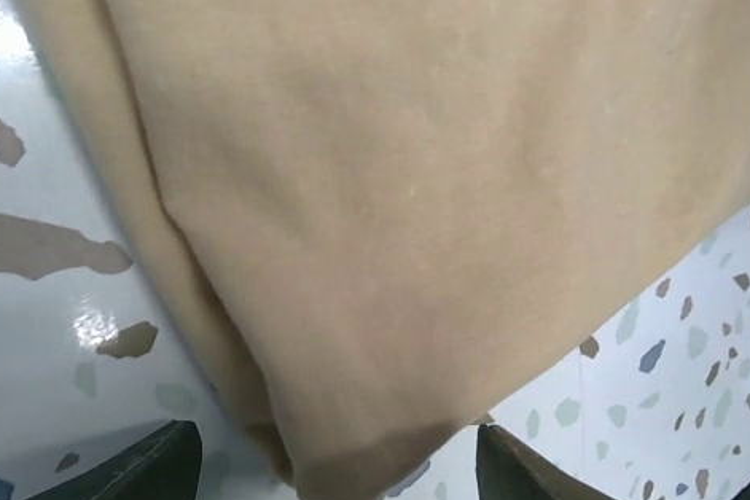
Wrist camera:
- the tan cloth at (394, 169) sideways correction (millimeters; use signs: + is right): +14
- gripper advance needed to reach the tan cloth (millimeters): 45
